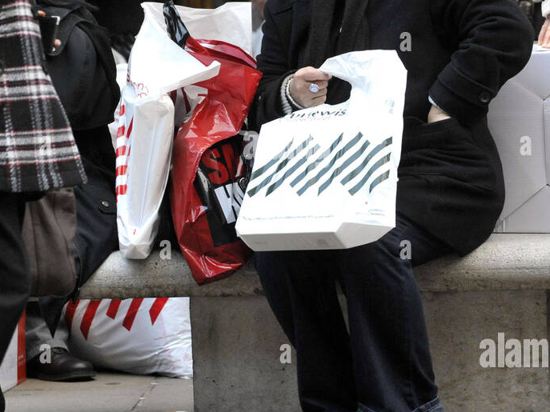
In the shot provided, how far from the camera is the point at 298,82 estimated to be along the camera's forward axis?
28.4 ft

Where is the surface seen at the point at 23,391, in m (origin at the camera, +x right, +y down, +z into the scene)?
(-0.94, 0.69, 11.05)

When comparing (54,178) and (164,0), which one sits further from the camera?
(164,0)

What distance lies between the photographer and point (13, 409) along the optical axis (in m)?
10.4

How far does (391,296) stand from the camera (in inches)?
321

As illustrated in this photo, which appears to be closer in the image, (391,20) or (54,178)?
(54,178)

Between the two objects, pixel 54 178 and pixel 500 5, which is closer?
pixel 54 178

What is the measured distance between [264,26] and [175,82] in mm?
817

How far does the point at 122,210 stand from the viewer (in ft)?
29.7

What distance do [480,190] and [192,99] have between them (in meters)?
0.97

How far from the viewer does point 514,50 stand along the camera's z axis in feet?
27.8

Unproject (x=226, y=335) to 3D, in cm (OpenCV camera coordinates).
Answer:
(-15, 41, 928)

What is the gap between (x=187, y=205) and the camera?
29.0 feet

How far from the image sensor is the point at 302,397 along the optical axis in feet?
28.0

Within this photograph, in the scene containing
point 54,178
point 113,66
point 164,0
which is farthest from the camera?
point 164,0

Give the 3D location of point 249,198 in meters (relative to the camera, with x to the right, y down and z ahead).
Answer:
(-0.07, -0.02, 8.13)

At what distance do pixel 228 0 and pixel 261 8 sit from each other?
449 centimetres

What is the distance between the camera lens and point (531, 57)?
9080mm

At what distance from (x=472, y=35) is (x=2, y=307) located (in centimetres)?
206

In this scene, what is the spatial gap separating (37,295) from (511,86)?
1654mm

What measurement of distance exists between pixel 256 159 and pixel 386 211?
642mm

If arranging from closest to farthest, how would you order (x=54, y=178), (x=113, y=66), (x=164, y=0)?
(x=54, y=178)
(x=113, y=66)
(x=164, y=0)

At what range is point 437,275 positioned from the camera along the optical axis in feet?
28.5
